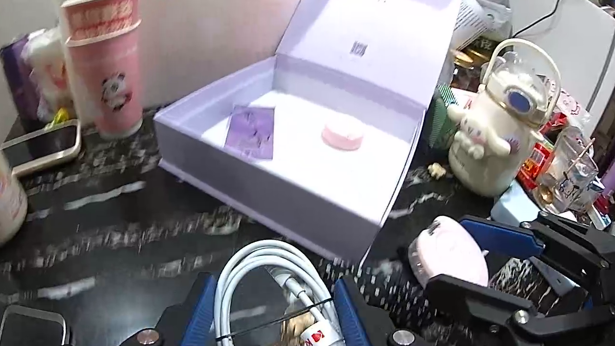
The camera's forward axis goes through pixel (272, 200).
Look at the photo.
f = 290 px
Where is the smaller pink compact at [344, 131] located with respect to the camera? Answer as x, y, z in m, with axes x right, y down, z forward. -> (0.082, -0.082, 0.319)
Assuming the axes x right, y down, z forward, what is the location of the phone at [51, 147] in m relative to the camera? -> (-0.268, -0.069, 0.277)
